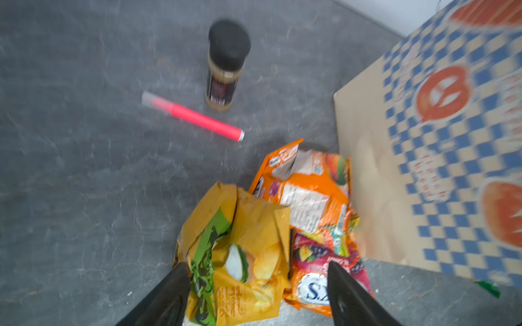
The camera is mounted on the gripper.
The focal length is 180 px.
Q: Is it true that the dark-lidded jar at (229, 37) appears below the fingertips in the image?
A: no
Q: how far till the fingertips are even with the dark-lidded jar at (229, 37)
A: ~14.6 cm
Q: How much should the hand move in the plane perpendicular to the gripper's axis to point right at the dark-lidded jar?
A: 2.6 cm to the left, 11.2 cm up
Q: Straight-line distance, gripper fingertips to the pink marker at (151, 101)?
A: ~22.7 cm
